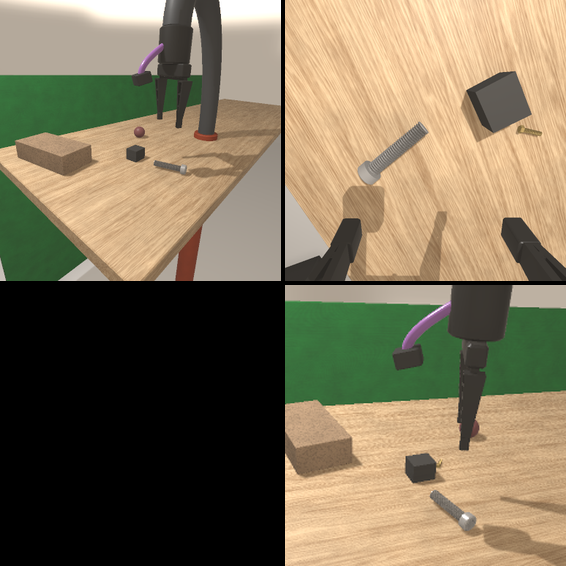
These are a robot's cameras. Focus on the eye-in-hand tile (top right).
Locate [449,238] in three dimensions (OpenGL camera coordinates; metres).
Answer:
(0.031, -0.125, -0.266)

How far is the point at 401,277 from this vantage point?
281mm

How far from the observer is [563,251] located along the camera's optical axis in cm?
28.1

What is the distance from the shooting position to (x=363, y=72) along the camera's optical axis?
0.20 metres

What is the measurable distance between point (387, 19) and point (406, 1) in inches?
0.92

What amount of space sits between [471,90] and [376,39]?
103mm

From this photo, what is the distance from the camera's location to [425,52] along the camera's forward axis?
0.20 meters

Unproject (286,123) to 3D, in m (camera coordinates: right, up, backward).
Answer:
(-0.152, 0.019, -0.211)

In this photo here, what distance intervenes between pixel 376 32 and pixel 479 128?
0.14m

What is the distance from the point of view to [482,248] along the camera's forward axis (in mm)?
274

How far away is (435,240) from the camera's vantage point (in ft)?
0.87

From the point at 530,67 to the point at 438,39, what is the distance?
9.5 cm

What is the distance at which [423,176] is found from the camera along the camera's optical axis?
23.8cm

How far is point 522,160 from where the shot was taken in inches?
9.43

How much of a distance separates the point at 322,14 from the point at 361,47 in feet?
0.15

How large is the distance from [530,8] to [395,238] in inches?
11.45

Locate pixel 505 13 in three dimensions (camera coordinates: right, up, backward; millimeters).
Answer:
(74, 117, -195)

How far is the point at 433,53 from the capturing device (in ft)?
0.66
